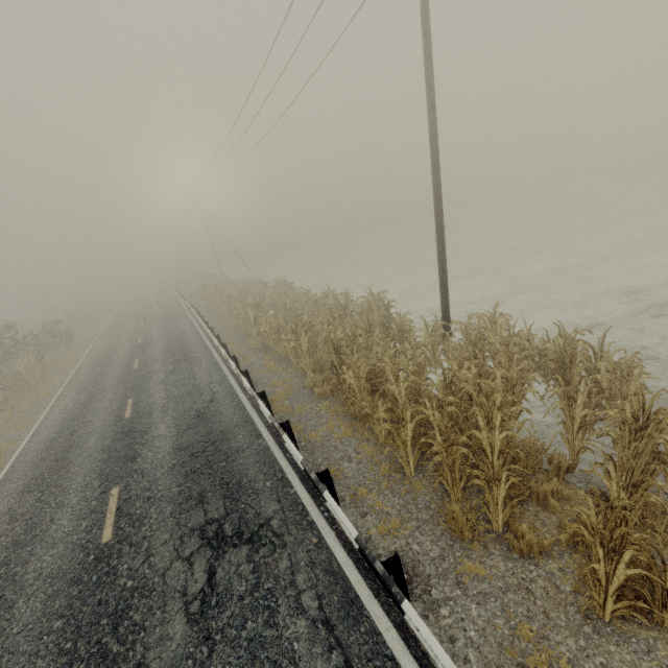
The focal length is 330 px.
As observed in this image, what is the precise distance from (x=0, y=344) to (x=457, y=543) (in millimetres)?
29309

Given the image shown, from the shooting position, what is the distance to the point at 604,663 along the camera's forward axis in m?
3.58

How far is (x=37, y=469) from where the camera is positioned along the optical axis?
32.6 feet

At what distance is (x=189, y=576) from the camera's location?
5418 mm

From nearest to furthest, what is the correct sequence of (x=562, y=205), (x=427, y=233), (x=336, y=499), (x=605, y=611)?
(x=605, y=611)
(x=336, y=499)
(x=562, y=205)
(x=427, y=233)

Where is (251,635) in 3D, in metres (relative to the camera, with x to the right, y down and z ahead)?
(-1.10, 4.00, 4.44)

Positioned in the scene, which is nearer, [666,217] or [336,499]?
[336,499]

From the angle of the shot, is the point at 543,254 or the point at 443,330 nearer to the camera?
the point at 443,330

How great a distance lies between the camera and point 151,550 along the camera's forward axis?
6074 millimetres

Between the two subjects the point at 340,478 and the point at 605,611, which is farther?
the point at 340,478

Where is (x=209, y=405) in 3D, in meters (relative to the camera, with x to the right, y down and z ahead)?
(-4.12, 2.36, 11.04)

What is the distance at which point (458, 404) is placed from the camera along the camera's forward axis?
6777mm

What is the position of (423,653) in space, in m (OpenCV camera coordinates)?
(1.06, 3.80, 3.96)

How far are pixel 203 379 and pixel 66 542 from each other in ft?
22.9

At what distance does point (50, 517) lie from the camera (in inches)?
302

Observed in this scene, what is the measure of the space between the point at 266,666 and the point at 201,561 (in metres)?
2.11

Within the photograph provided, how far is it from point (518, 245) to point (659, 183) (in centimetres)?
2249

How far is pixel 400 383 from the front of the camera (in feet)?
24.5

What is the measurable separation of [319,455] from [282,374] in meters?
5.14

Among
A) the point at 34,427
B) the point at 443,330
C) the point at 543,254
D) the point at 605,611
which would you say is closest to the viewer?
the point at 605,611

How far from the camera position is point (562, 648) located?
3.77 m

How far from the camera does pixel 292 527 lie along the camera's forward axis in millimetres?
5902
